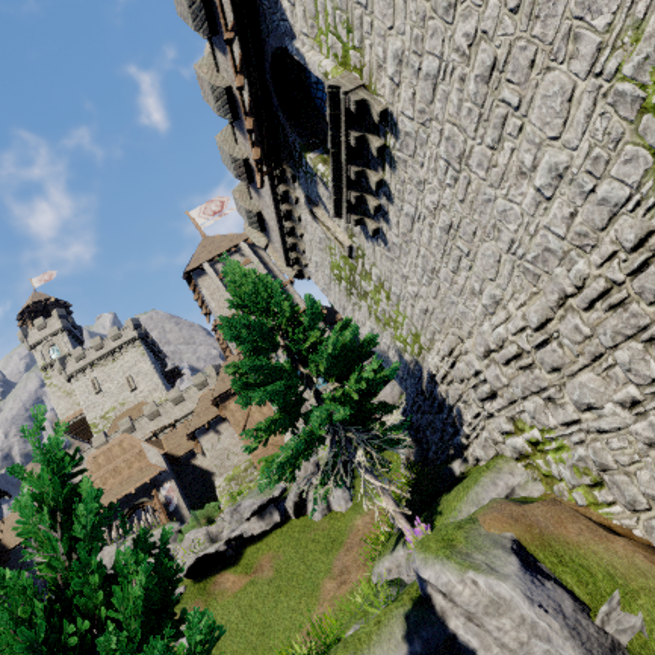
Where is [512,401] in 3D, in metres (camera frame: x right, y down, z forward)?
(3.78, 1.47, 10.18)

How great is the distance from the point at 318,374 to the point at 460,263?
5541 mm

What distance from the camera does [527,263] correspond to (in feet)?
27.7

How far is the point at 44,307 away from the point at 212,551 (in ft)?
217

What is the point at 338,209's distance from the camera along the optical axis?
1278 centimetres

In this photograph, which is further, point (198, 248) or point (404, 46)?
point (198, 248)

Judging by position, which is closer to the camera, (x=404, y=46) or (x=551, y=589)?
(x=551, y=589)

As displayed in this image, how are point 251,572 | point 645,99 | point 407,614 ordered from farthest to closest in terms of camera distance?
point 251,572 → point 407,614 → point 645,99

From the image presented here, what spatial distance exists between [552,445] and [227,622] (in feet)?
47.3

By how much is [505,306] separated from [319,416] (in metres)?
4.82

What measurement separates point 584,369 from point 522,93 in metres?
4.47

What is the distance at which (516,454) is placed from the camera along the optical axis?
35.7ft

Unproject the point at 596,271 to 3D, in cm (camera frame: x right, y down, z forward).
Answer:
(387, -84, 702)

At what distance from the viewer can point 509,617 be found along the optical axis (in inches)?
261

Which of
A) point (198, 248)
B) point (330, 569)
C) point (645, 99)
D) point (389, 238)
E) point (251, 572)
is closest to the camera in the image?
point (645, 99)

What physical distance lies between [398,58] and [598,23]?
3.76m

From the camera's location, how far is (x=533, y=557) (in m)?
7.61

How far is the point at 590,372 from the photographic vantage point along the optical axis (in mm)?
7975

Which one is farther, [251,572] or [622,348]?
[251,572]

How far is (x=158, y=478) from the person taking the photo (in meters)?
36.4

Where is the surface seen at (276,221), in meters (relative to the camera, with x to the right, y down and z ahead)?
(-2.09, -4.34, 19.22)

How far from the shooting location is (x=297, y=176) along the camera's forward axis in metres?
15.6

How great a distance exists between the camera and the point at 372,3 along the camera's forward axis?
313 inches
